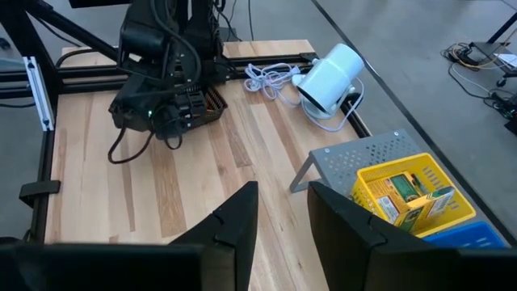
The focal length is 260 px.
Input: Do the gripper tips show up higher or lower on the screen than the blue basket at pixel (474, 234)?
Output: In the photo, the gripper tips appear higher than the blue basket at pixel (474, 234).
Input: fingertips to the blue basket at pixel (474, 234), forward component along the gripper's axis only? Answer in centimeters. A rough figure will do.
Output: Around 21 centimeters forward.
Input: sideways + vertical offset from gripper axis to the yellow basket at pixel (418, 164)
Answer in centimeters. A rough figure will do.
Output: Go 26 centimeters right and 13 centimeters down.
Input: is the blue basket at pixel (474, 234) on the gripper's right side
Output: Yes.
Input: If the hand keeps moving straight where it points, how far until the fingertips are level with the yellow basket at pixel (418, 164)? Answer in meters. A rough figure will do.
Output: Approx. 0.31 meters.
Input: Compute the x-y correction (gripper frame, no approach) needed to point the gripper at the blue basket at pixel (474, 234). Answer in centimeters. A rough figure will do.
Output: You'd move 30 centimeters right and 19 centimeters down.
